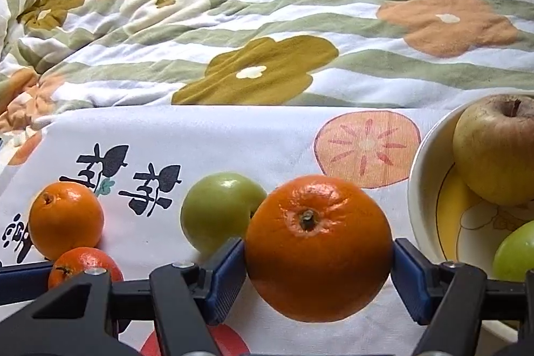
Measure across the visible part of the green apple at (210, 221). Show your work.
Physical span ≈ 5.2 cm
Opposite edges: (196, 249), (238, 173)
Apparent span = √((238 − 196)² + (249 − 173)²) = 87 px
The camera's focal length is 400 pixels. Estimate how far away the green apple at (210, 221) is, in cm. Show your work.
Distance from the camera = focal length × physical span / apparent span = 400 × 5.2 / 87 = 23.9 cm
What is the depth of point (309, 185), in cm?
13.1
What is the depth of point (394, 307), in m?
0.210
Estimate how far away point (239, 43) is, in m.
0.803
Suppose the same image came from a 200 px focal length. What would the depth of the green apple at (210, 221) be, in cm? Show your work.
Distance from the camera = focal length × physical span / apparent span = 200 × 5.2 / 87 = 12.0 cm
